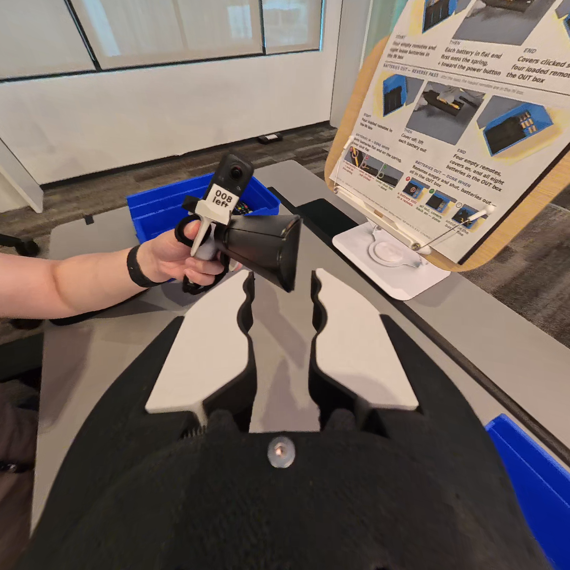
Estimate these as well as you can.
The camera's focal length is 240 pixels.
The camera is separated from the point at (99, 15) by 1.818 m.
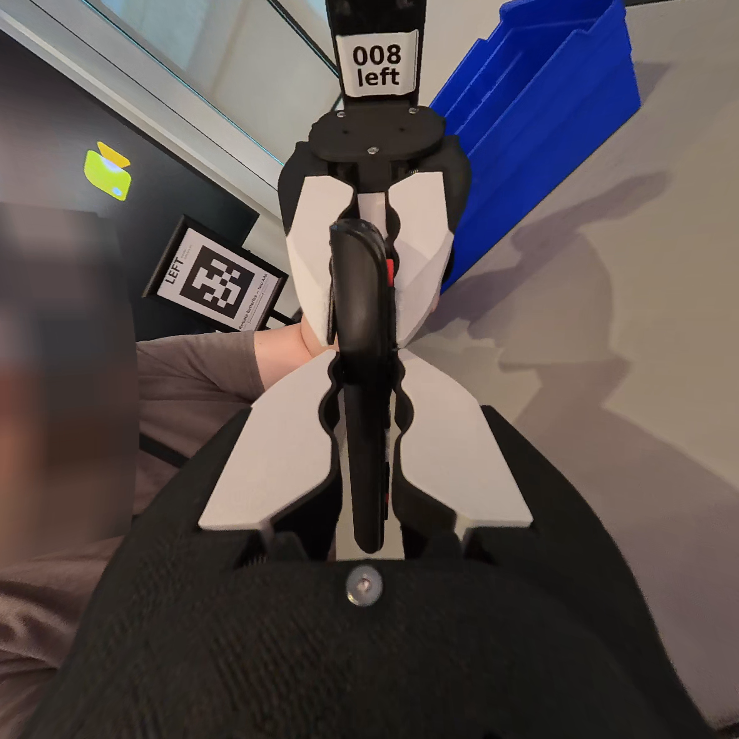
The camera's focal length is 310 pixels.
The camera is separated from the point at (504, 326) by 0.302 m.
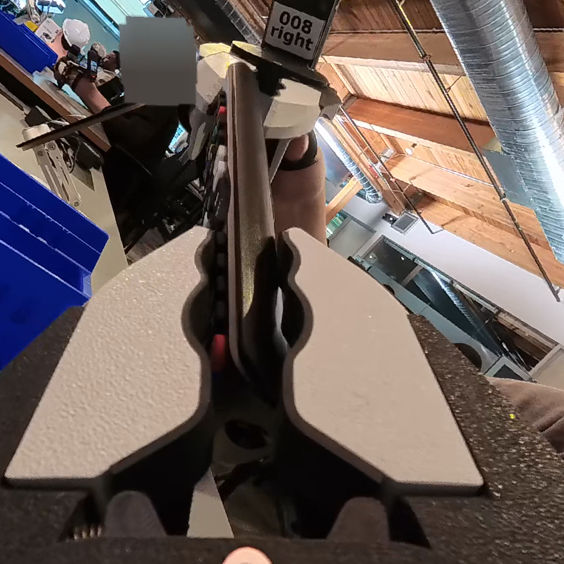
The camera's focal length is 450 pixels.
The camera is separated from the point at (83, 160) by 1.510 m.
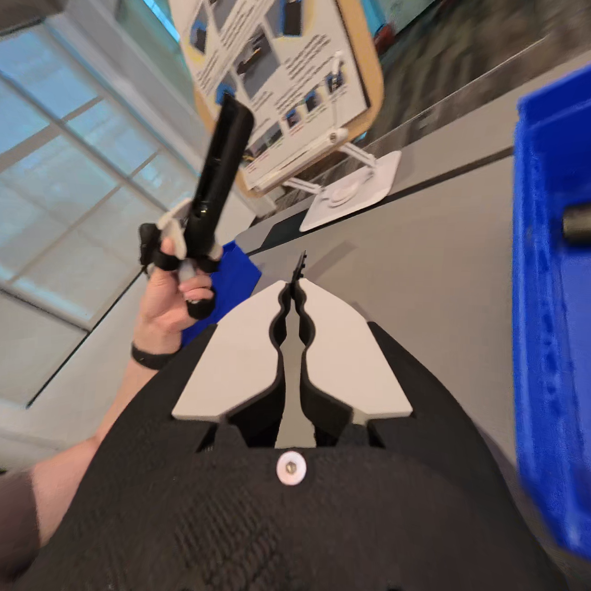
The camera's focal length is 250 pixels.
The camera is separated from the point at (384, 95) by 3.312 m.
